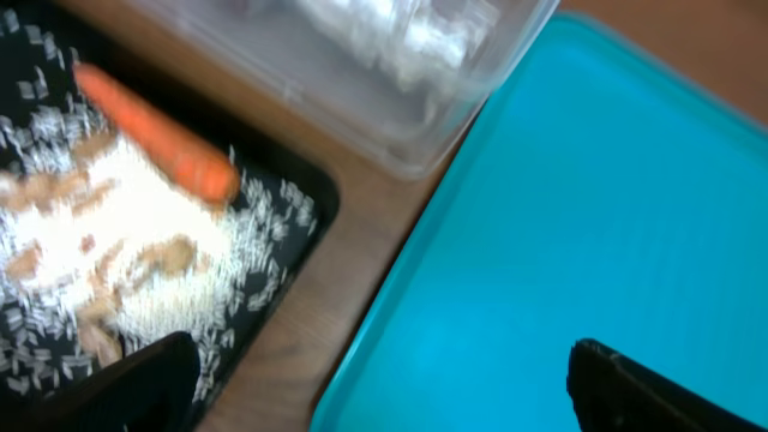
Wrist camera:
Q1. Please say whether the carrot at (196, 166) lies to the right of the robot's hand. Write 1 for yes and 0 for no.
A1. 0

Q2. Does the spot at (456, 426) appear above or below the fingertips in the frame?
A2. Below

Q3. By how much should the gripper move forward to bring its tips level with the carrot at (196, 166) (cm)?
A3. Approx. 14 cm

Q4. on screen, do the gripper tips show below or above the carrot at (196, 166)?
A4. Below

